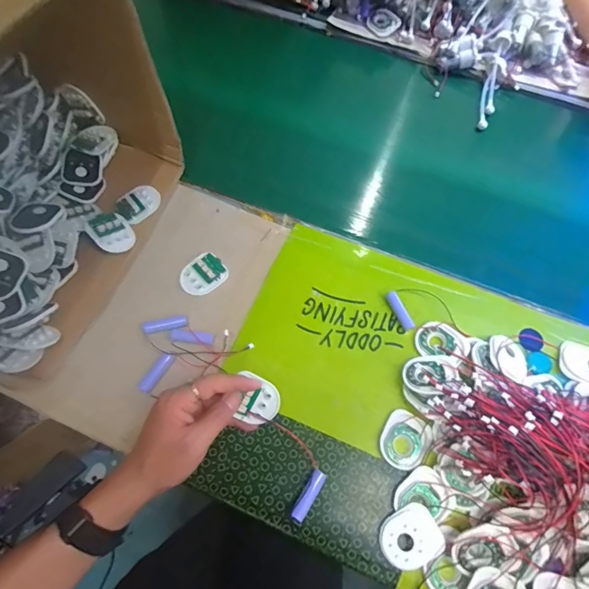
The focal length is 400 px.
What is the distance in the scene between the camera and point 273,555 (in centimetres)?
49.8

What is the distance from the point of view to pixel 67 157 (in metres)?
0.56

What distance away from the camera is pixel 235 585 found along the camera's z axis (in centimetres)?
47.7

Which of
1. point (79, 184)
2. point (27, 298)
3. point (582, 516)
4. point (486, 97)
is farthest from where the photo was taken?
point (486, 97)

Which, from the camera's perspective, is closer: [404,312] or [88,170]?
[404,312]

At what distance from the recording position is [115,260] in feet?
1.72

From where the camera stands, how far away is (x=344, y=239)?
0.54m

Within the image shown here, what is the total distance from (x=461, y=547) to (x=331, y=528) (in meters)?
0.12

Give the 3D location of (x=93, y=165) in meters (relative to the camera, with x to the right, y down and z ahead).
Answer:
(-0.273, -0.176, 0.547)

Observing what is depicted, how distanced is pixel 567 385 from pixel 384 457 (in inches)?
8.85

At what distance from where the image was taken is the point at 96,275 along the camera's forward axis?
51.2 centimetres

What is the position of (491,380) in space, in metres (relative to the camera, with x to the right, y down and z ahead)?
(0.210, 0.092, 0.428)

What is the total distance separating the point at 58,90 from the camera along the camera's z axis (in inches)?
20.25

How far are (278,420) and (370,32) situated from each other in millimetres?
681

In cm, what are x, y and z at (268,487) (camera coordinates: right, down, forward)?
(-2.7, 19.8, 41.4)

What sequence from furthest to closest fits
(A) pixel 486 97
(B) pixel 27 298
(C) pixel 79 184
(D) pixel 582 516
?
1. (A) pixel 486 97
2. (C) pixel 79 184
3. (B) pixel 27 298
4. (D) pixel 582 516

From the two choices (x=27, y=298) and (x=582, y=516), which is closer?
(x=582, y=516)

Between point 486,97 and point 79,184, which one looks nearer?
point 79,184

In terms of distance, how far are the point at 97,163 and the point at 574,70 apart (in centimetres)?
78.2

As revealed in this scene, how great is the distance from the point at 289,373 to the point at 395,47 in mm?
611

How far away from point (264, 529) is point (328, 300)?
310 mm

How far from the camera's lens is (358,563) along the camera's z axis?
1.275ft

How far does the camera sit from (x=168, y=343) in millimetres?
483
